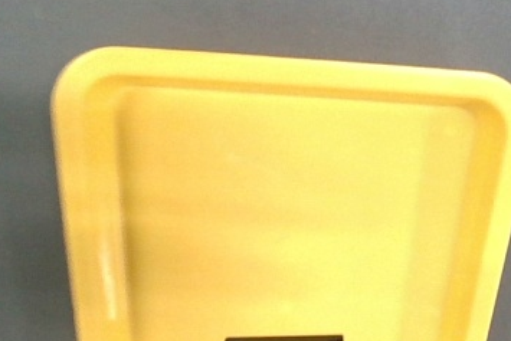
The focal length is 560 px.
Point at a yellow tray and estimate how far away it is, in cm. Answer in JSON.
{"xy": [251, 196], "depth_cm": 34.9}
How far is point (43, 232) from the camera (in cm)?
35.8
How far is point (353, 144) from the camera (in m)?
0.34
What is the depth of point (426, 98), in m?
0.33
